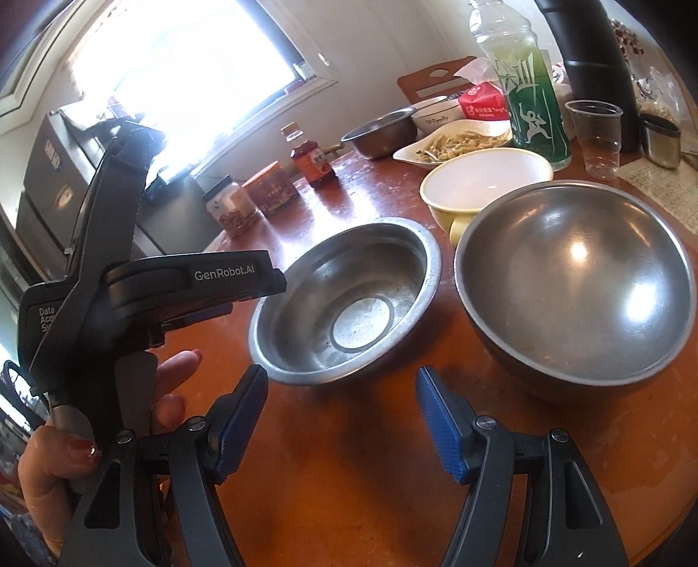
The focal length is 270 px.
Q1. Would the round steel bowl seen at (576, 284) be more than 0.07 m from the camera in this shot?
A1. yes

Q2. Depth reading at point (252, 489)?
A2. 0.145 m

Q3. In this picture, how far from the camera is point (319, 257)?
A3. 0.235 m

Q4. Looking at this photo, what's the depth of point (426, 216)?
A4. 0.260 m

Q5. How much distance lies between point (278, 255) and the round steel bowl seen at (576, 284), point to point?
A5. 0.363 m

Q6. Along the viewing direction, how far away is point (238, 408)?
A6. 0.084 m

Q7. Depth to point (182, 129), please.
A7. 1.089 m

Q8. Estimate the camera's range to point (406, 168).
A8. 0.381 m

